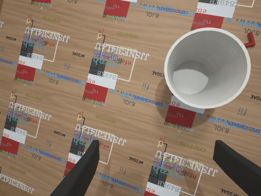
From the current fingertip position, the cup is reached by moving 9.5 cm right, 6.4 cm up and 11.8 cm forward.
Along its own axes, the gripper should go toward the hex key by 15.4 cm right and 10.2 cm up.
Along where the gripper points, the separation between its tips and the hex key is 11.7 cm.
